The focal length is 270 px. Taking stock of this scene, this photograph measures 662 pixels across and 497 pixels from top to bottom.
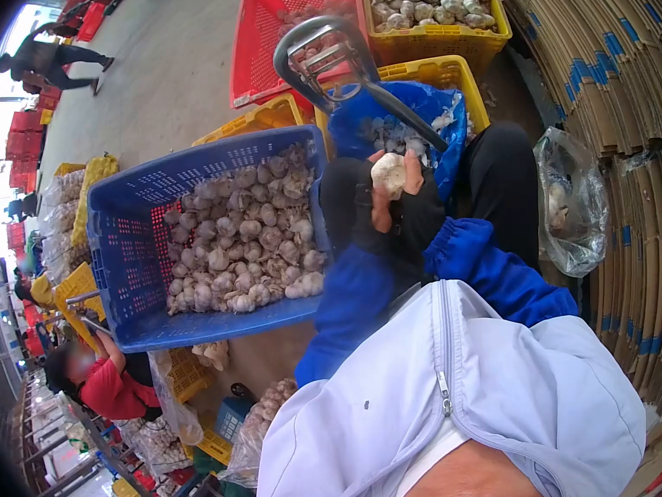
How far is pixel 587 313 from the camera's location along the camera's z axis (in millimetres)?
547

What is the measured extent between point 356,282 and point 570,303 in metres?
0.310

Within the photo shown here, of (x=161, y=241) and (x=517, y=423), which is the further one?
(x=161, y=241)

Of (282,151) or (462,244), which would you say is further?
(282,151)

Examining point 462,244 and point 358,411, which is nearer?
point 358,411

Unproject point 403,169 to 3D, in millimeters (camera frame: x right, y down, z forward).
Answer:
(91, -101, 320)

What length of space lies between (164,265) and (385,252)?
0.717 meters

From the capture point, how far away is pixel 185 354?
49.58 inches

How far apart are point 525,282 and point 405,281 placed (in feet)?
0.560

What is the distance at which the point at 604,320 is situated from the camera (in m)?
0.436

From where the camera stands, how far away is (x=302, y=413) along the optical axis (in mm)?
208

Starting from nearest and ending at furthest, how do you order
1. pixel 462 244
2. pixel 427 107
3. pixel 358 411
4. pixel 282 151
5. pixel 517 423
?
pixel 517 423, pixel 358 411, pixel 462 244, pixel 427 107, pixel 282 151

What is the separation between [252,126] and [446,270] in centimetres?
64.5

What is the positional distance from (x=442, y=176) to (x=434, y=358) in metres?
0.354

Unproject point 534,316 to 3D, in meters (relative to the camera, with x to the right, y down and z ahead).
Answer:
(0.249, 0.087, 0.249)

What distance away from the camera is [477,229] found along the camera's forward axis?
0.294 m

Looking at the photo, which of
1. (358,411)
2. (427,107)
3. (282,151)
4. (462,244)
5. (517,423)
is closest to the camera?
(517,423)

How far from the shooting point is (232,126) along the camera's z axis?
67.5 centimetres

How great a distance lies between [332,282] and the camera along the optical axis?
0.370 meters

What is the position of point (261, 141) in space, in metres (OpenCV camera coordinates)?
(-0.154, -0.231, 0.535)

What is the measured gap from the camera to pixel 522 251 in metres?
0.353

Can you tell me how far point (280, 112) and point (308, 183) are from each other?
0.802 feet

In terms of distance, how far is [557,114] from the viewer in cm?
49.6
